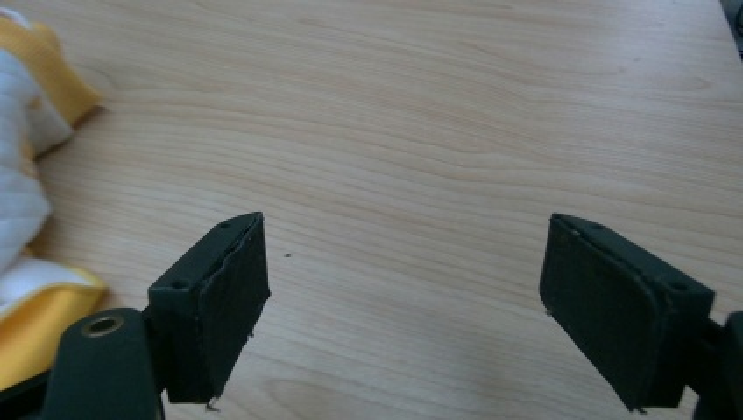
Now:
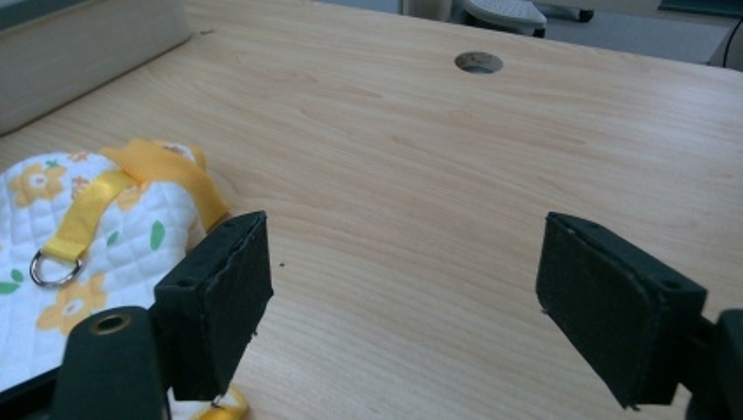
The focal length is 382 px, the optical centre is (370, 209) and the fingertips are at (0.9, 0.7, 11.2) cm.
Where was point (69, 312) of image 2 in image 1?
out of view
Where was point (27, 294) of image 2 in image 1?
out of view
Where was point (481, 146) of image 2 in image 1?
[398, 19]
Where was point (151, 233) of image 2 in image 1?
out of view
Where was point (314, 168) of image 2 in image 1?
[208, 56]
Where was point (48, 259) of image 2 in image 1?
out of view
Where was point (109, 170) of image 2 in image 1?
out of view
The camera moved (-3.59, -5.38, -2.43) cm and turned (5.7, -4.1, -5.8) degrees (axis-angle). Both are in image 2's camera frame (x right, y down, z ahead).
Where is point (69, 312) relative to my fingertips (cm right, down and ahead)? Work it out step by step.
Same point in image 1: out of view, so can't triangulate
Estimated depth: about 16.9 cm
Right of the camera: about -13.5 cm
Down from the camera: about 4.6 cm
From the fingertips = (right, down, depth) - fingertips = (-13.5, 4.6, 16.9) - (0.9, 0.7, 11.2) = (-14.4, 3.9, 5.7) cm
Would the fingertips close on that exact spot? no
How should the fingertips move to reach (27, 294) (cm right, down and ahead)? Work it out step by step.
Same point in image 1: out of view, so can't triangulate
Estimated depth: about 17.6 cm
Right of the camera: about -16.0 cm
Down from the camera: about 4.0 cm
From the fingertips = (right, down, depth) - fingertips = (-16.0, 4.0, 17.6) - (0.9, 0.7, 11.2) = (-16.9, 3.3, 6.4) cm
Would the fingertips close on that exact spot? no
